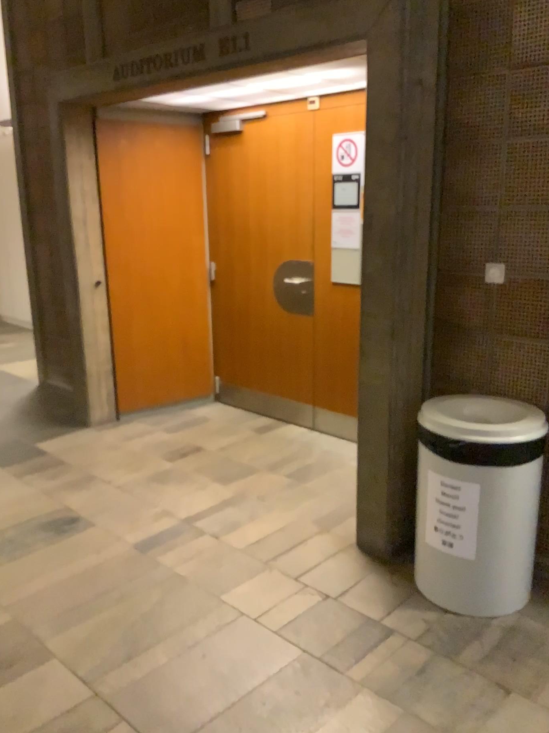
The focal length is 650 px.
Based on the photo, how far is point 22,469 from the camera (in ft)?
12.3

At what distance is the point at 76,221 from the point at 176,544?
238cm

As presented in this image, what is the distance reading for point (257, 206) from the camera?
14.3ft

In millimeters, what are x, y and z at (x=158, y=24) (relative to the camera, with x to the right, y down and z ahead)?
(-663, -1944, 3676)

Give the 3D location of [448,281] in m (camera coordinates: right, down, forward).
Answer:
(0.73, -0.35, 2.72)

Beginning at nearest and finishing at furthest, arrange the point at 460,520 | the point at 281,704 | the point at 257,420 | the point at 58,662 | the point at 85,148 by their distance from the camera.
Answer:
the point at 281,704
the point at 58,662
the point at 460,520
the point at 85,148
the point at 257,420

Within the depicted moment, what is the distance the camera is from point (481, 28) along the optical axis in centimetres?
244

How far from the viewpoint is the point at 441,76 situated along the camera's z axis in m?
2.56

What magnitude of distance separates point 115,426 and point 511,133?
3145 millimetres

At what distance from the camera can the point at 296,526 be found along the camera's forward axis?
10.1ft

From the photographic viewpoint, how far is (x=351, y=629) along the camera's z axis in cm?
234

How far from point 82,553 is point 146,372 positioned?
78.7 inches

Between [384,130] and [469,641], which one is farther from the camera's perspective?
[384,130]

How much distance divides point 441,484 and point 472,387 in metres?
0.56

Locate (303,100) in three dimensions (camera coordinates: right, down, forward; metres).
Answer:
(0.17, -1.60, 3.90)

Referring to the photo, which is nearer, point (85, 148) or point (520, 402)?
point (520, 402)

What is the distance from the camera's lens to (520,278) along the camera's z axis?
2.52 meters

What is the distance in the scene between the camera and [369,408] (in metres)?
2.75

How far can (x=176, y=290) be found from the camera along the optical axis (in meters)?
4.68

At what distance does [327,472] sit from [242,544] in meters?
0.93

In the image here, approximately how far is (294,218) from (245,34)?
4.73 ft

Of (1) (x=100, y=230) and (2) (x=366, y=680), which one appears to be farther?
(1) (x=100, y=230)

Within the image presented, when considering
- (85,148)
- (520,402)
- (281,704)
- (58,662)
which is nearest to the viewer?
(281,704)
